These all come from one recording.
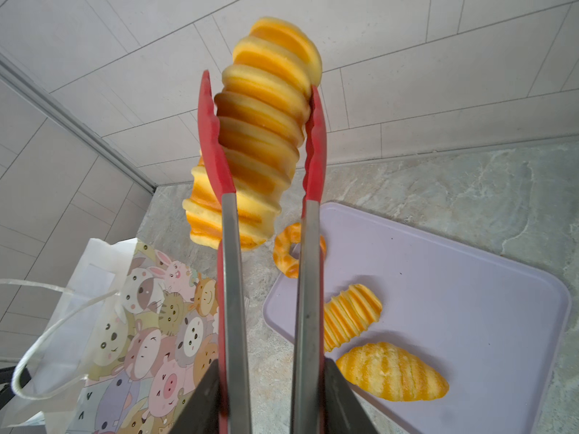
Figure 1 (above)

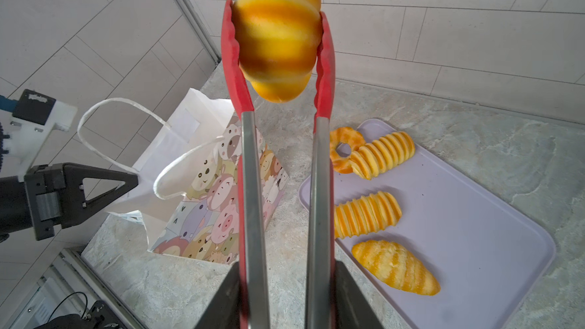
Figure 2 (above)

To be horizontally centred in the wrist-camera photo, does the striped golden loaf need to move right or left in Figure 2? Left.
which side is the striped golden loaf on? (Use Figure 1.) Right.
